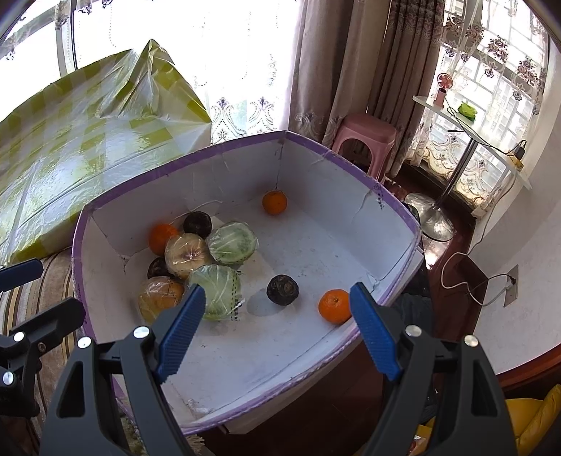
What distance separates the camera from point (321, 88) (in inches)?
34.47

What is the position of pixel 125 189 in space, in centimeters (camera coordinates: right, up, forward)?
(-18.0, 4.5, 21.0)

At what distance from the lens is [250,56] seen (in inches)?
30.14

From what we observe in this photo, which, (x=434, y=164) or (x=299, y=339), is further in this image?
(x=434, y=164)

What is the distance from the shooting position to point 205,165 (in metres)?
0.274

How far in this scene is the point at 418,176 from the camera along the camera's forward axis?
4.714ft

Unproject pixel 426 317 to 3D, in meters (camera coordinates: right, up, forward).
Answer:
(0.686, -0.417, 0.821)

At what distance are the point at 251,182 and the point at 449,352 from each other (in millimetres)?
333

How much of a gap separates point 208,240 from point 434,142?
1729mm

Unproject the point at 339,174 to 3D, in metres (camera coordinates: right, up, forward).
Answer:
(0.079, 0.073, 0.287)

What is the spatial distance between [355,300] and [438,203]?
1.473 m

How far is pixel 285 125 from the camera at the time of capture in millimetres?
1114

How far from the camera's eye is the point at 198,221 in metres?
0.296

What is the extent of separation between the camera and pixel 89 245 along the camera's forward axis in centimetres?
17.1

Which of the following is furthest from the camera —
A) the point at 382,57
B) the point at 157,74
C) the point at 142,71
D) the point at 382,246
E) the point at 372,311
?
the point at 382,57

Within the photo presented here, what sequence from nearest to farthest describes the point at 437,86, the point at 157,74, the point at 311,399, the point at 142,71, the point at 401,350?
the point at 401,350
the point at 157,74
the point at 142,71
the point at 311,399
the point at 437,86

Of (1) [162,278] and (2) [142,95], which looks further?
(2) [142,95]

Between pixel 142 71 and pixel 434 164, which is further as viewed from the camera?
pixel 434 164

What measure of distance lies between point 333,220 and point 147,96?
1.390 ft

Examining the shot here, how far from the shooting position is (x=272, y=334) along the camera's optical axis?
233mm

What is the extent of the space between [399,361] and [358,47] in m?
1.068

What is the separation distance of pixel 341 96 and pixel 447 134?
37.39 inches

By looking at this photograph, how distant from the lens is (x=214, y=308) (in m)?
0.215
